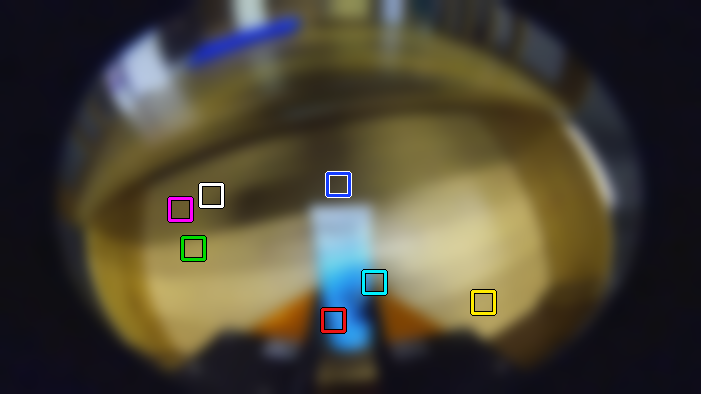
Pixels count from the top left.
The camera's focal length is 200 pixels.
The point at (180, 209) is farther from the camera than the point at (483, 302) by 0.036 meters.
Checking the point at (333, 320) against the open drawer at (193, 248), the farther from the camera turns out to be the open drawer at (193, 248).
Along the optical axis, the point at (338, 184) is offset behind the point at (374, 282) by 0.041 meters.
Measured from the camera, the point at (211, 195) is 0.178 meters away.
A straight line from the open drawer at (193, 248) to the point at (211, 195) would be 0.069 meters long.
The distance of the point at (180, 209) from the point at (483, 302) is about 0.344 meters.
